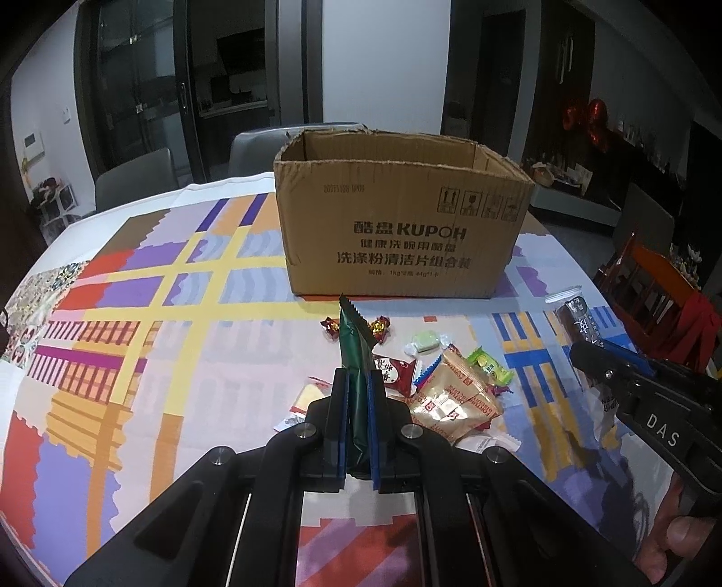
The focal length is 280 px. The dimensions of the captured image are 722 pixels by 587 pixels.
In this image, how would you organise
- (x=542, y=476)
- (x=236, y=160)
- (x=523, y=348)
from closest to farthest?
(x=542, y=476) → (x=523, y=348) → (x=236, y=160)

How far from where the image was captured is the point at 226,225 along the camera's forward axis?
16.41 inches

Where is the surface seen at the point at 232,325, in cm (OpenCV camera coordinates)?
(-13.2, 1.9, 27.1)

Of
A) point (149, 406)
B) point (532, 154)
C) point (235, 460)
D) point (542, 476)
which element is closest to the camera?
point (235, 460)

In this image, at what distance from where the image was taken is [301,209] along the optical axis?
219 mm

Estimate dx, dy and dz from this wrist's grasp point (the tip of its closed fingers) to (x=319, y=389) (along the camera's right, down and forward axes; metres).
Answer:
(-0.031, 0.032, 0.085)

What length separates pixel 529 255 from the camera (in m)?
0.374

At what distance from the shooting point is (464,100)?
8.353ft

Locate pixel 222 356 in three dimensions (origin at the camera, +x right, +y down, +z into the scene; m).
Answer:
(-0.131, 0.048, 0.243)

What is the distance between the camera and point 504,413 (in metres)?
0.206

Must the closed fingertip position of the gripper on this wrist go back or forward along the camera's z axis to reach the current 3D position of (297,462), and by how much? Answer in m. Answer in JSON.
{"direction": "back", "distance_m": 0.068}

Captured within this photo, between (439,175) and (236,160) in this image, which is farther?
(236,160)

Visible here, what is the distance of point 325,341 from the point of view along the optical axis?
260 mm

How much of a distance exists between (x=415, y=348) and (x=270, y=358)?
0.134 meters

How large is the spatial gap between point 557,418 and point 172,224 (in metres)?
0.660

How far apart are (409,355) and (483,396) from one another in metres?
0.090

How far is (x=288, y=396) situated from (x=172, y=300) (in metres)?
0.208

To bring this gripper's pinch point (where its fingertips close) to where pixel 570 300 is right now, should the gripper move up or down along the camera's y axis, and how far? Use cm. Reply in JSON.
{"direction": "up", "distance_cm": 3.9}

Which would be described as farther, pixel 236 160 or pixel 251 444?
pixel 236 160

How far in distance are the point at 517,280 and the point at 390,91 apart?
1.190m

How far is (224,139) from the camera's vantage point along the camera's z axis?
8.637 ft

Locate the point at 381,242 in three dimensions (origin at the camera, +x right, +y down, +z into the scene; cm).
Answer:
(2.1, -5.8, 24.4)

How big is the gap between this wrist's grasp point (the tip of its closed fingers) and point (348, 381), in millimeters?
31

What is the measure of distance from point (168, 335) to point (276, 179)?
20.6 centimetres

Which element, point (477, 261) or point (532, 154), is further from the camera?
point (532, 154)

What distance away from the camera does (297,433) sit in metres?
0.072

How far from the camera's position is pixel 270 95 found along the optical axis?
1.155 metres
